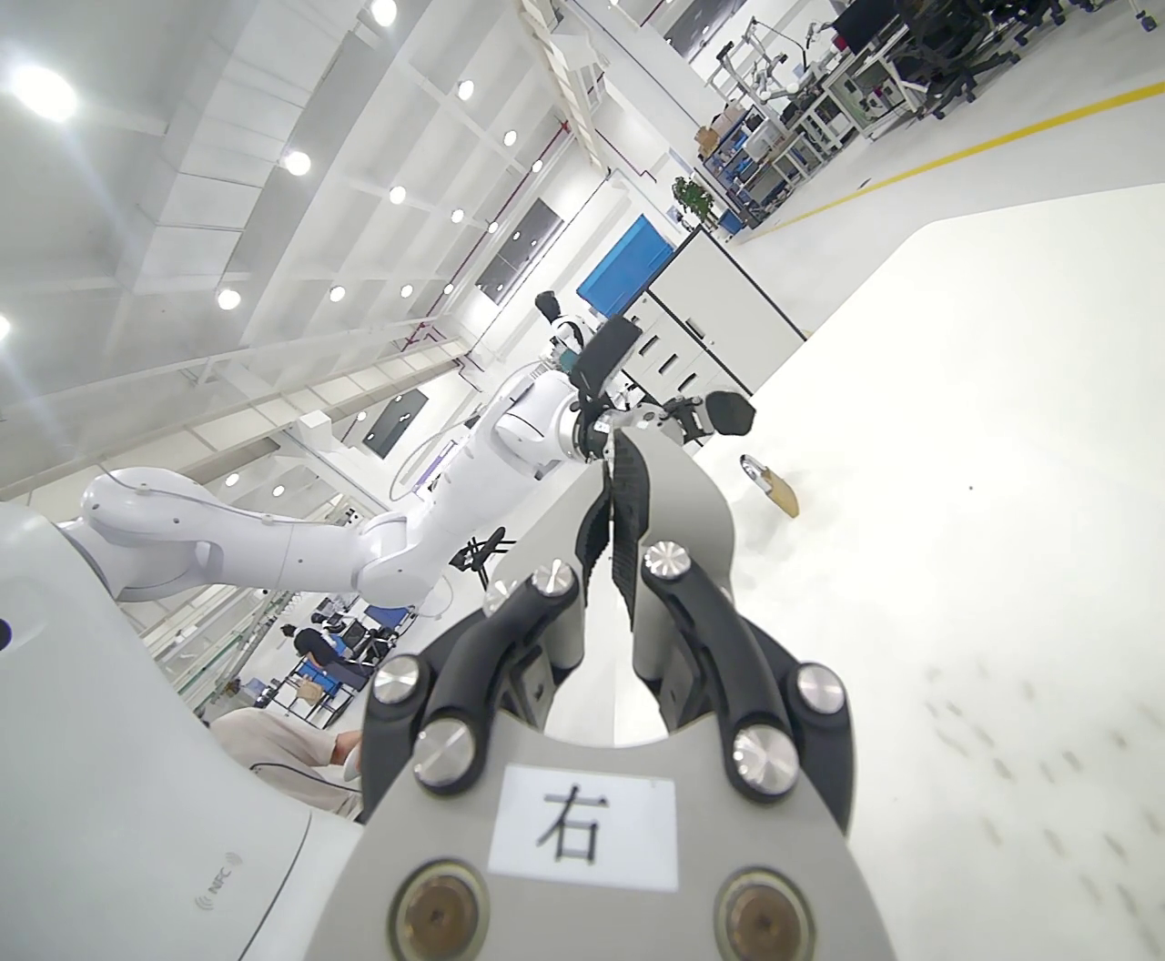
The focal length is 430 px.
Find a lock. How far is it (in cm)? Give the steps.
Location: (773, 481)
Opposite edges: (743, 455), (799, 511)
Size in the image = √((799 - 743)² + (511 - 455)²) = 79 px
Real size ≈ 6.7 cm
Depth = focal length × real size / size in the image = 430 × 6.7 / 79 = 36.5 cm
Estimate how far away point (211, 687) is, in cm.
424.3
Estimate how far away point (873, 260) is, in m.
2.39
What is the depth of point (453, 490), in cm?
51.1
